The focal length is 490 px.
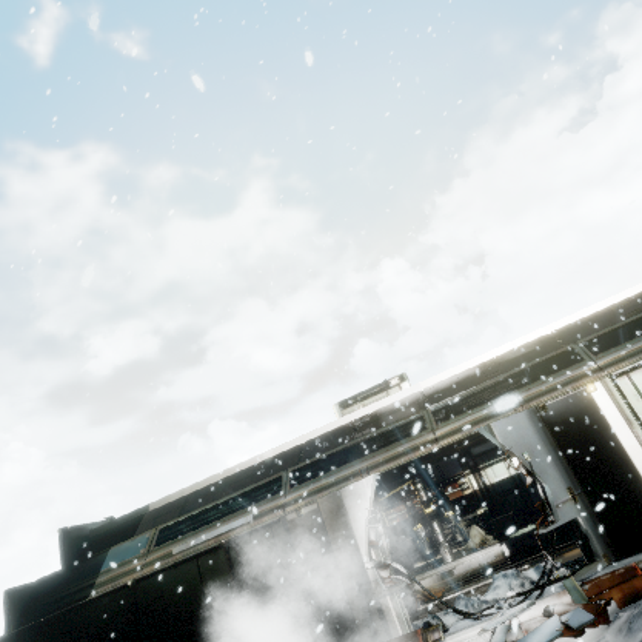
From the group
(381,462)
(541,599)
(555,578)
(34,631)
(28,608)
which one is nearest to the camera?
(541,599)

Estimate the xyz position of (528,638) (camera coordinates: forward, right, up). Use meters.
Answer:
(7.67, 3.00, -4.47)

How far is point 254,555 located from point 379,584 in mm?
2709

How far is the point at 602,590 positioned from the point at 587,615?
1052 millimetres

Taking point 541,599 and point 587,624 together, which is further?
point 541,599

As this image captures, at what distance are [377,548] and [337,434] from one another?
3.65m

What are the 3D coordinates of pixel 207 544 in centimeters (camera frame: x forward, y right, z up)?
(1158, -245, -477)

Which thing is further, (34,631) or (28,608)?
(28,608)

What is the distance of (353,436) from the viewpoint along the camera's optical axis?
13089 millimetres

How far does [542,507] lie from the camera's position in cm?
911

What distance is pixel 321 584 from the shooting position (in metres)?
10.5

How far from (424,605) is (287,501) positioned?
5445 millimetres

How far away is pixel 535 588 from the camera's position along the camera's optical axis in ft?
28.8

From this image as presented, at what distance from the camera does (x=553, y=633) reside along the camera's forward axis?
733 cm

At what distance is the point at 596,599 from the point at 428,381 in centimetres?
653

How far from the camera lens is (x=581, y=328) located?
12.2m

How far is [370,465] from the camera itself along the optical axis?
11013 millimetres

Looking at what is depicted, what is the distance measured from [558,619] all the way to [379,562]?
3105 millimetres

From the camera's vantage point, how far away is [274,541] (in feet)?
35.4

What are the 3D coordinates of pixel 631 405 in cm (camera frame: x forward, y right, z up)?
(928, 579, -152)

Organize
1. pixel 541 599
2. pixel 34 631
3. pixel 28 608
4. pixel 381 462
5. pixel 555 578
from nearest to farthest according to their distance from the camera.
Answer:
1. pixel 541 599
2. pixel 555 578
3. pixel 381 462
4. pixel 34 631
5. pixel 28 608

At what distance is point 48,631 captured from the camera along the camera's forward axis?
1190 cm

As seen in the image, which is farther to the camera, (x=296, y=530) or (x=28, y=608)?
(x=28, y=608)
